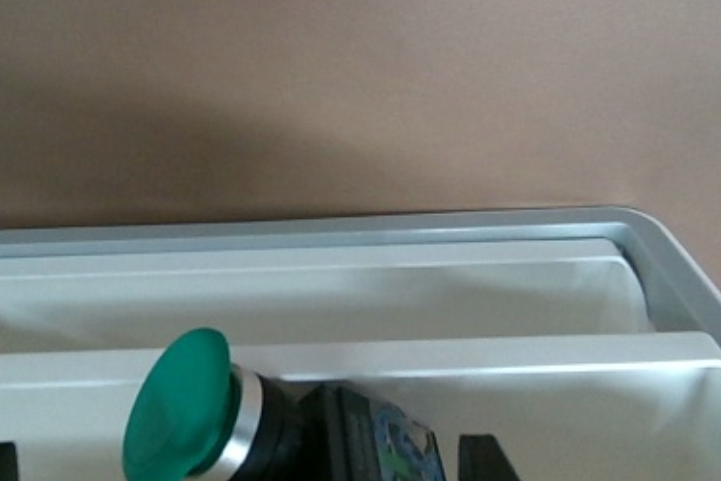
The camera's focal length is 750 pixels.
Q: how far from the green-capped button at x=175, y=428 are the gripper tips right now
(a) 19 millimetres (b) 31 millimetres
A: (a) 19 millimetres
